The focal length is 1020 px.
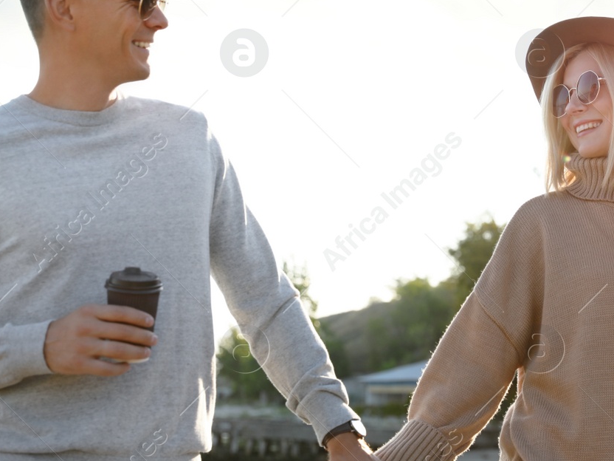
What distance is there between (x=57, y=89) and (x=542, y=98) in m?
1.38

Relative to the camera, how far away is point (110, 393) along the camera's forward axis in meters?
2.40

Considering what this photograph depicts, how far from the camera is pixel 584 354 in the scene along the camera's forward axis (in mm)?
2550

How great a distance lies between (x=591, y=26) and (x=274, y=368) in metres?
1.32

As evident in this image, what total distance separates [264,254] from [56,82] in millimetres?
728

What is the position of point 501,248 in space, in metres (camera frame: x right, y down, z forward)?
(0.54, 0.05, 2.81)

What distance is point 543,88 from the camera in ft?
10.0

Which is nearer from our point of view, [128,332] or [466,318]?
[128,332]

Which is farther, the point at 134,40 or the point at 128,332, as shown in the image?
the point at 134,40

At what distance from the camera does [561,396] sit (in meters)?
2.59

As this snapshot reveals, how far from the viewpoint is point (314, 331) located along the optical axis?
2961mm

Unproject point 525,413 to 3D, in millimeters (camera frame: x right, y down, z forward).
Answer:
(575, 481, 2669)

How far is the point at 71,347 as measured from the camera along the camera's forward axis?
7.35ft

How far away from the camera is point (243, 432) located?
45.0 m

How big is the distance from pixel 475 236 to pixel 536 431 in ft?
134

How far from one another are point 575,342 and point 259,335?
883 mm

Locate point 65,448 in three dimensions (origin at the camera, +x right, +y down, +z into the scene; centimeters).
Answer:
(-53, 48, 232)

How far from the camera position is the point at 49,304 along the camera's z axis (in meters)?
2.44

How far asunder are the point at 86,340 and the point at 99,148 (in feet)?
1.93

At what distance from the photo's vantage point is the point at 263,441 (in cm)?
4576
